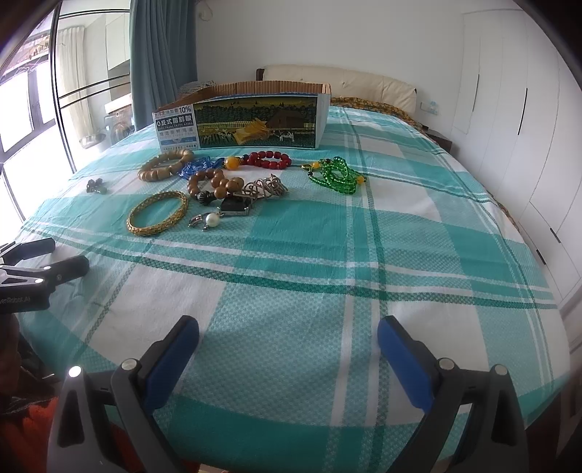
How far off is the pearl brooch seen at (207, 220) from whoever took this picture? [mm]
It's 168 mm away.
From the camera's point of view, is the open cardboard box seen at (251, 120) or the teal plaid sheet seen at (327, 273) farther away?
The open cardboard box sits farther back.
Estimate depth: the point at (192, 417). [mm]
77 mm.
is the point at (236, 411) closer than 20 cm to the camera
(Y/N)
Y
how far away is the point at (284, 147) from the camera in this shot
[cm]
Estimated at 30.3 cm.
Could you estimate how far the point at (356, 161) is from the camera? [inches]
Maybe 10.8 in.
